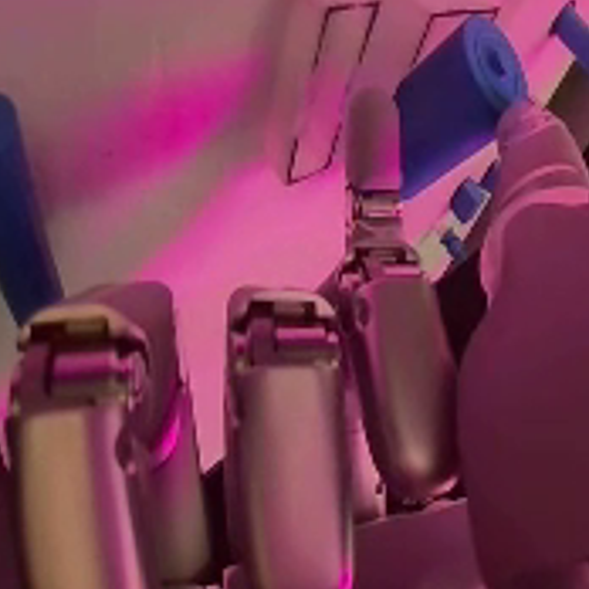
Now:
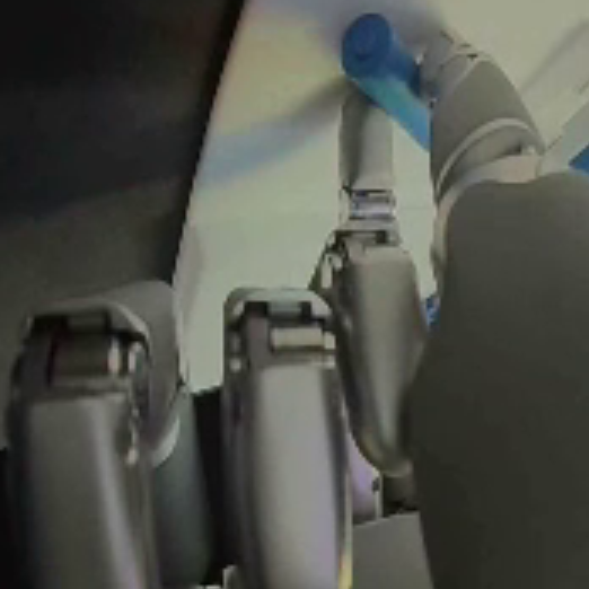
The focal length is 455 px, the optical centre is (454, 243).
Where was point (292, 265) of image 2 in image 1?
hidden
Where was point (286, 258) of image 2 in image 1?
hidden
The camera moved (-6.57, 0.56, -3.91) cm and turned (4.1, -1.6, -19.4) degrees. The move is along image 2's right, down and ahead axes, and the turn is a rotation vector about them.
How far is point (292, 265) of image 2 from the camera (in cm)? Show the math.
In image 1: hidden, so can't triangulate
Depth by eye ≈ 19.8 cm
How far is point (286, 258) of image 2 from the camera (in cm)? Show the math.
In image 1: hidden, so can't triangulate
Depth by eye ≈ 19.0 cm
